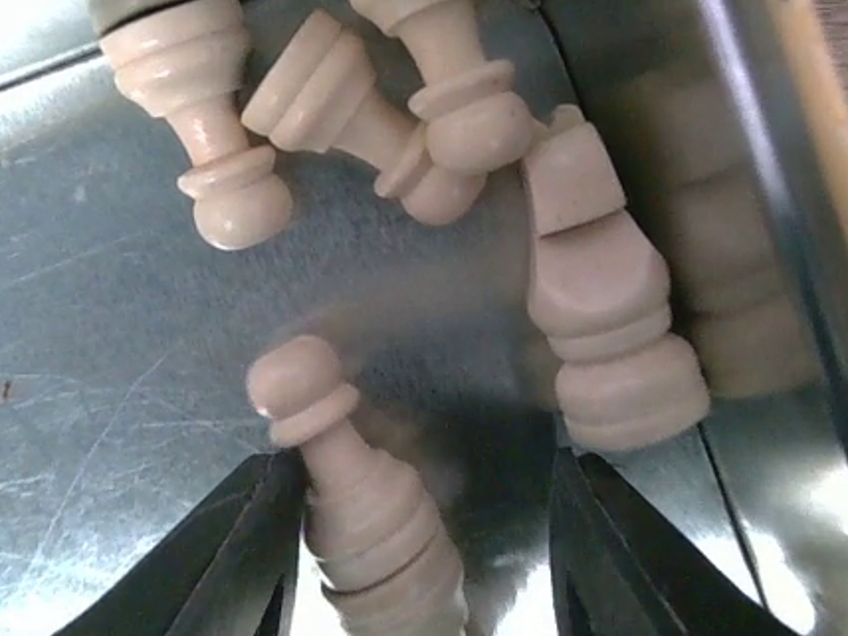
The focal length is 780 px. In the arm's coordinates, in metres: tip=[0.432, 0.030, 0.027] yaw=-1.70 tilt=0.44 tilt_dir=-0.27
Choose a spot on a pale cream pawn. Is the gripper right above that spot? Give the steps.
Pale cream pawn: at (319, 102)
Where the gripper would land: (423, 500)
Gap right in the image ≈ -0.012 m
Gap up in the image ≈ 0.048 m
Image right, in the arm's axes = (cos(yaw), sin(yaw)) = (cos(-1.70), sin(-1.70)) = (-0.129, -0.992)
Image up, in the arm's axes = (-sin(yaw), cos(yaw)) = (0.992, -0.129)
Move = gap right × image right + gap up × image up = -0.012 × (-0.129, -0.992) + 0.048 × (0.992, -0.129) = (0.049, 0.006) m
Target = tip + move = (0.432, 0.030) + (0.049, 0.006) = (0.481, 0.036) m
Distance to move = √(0.049² + 0.006²) = 0.049 m
Lined up (within 0.02 m)? 0.049 ≥ 0.02, so no
